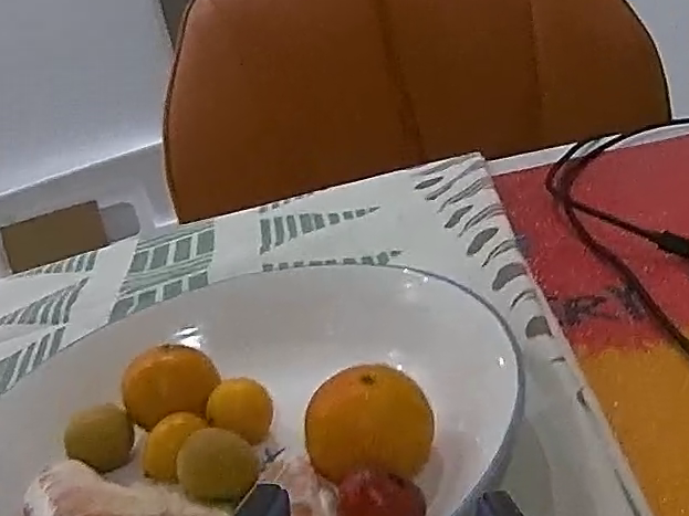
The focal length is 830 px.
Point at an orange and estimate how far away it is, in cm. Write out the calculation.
Location: (368, 414)
Edge pixels: (304, 425), (433, 419)
Apparent span = sqrt((433 - 304)^2 + (425 - 419)^2) = 129 px
Real span ≈ 4.0 cm
Depth = focal length * real span / apparent span = 830 * 4.0 / 129 = 25.7 cm
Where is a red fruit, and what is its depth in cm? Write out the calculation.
Location: (382, 508)
Edge pixels: (338, 508), (425, 508)
Apparent span = 425 - 338 = 87 px
Real span ≈ 2.4 cm
Depth = focal length * real span / apparent span = 830 * 2.4 / 87 = 22.9 cm
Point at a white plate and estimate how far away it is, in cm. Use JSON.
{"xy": [289, 329], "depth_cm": 32.9}
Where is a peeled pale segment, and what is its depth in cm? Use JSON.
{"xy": [80, 514], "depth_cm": 24.6}
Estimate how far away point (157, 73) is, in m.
1.646
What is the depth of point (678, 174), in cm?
45.4
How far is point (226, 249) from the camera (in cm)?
48.8
